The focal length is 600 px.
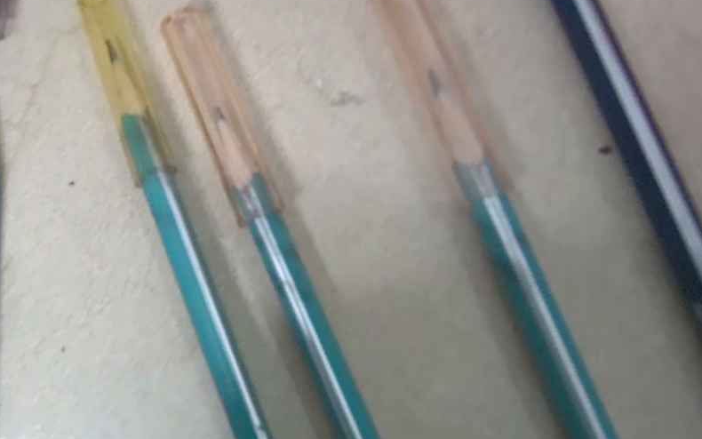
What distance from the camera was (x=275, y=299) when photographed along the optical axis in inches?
5.12

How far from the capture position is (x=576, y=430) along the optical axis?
0.412 ft

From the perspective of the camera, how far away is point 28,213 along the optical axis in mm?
129

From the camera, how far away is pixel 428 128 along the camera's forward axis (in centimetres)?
13.3

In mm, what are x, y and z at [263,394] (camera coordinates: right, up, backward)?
(-19, -34, -128)

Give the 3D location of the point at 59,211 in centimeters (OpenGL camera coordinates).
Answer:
(-6.8, 0.1, -13.0)

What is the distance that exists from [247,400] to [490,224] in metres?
0.058

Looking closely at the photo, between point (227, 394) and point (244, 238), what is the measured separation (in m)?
0.030

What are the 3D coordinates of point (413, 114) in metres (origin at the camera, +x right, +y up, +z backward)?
(0.012, 0.021, -0.134)

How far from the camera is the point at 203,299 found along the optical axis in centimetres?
12.5

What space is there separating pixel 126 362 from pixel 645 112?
0.369ft

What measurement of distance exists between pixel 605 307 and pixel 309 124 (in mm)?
64

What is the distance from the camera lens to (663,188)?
12.8 cm

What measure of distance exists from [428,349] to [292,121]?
51 millimetres

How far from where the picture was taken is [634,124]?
0.423ft

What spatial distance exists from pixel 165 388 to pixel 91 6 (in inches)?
3.32

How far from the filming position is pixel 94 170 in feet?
0.428

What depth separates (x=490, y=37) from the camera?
0.135 metres
